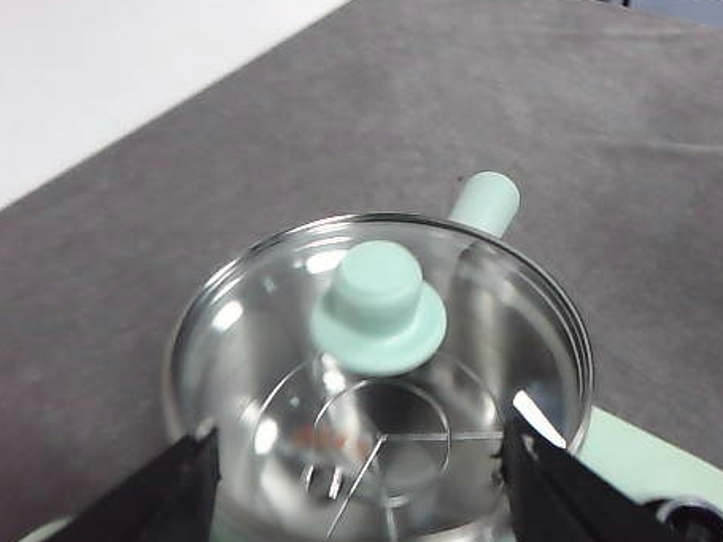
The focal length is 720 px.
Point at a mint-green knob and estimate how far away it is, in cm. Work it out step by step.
Location: (378, 318)
Edge pixels: (353, 369), (414, 260)
Size in pixels = √((414 - 353)² + (369 - 260)²) = 125 px
True size ≈ 4.4 cm
Distance = focal length × true size / size in pixels = 720 × 4.4 / 125 = 25.3 cm
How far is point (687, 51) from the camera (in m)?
0.72
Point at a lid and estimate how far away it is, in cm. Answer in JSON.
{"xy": [355, 356], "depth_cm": 25.2}
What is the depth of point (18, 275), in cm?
52.6
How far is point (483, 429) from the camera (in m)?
0.29
